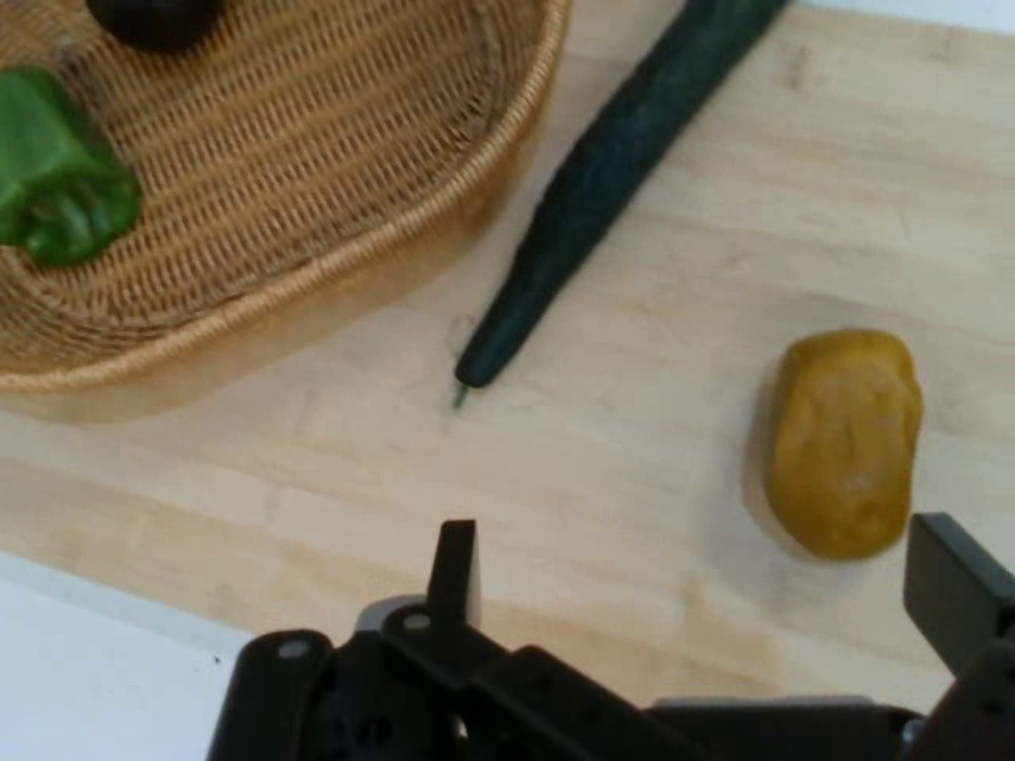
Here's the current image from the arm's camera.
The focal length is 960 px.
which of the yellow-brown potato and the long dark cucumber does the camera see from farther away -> Probably the long dark cucumber.
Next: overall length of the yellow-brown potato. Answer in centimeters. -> I make the yellow-brown potato about 9.1 cm.
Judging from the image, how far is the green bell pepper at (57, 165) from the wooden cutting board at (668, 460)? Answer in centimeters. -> approx 30.0 cm
